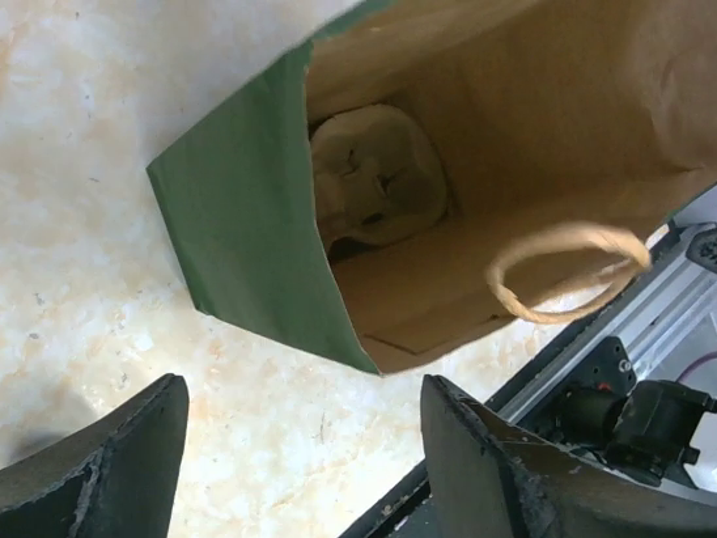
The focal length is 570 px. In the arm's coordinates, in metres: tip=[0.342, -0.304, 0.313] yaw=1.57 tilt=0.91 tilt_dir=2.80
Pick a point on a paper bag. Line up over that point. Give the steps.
Paper bag: at (564, 97)
Spot straight below the gripper: (142, 329)
Error right in the image: about 0.207 m
Error up in the image: about 0.139 m
Image right, in the arm's axes = (cos(yaw), sin(yaw)) = (cos(1.57), sin(1.57)) = (0.001, 1.000)
Image up, in the arm's axes = (-sin(yaw), cos(yaw)) = (-1.000, 0.001)
Move = error right * image right + error up * image up = 0.207 * (0.001, 1.000) + 0.139 * (-1.000, 0.001) = (-0.139, 0.207) m
Goal = tip + move = (0.342, -0.304) + (-0.139, 0.207) = (0.203, -0.097) m
Length of the move = sqrt((-0.139)^2 + 0.207^2) = 0.249 m
Lined up to begin with (within 0.02 m)? 0.249 >= 0.02, so no
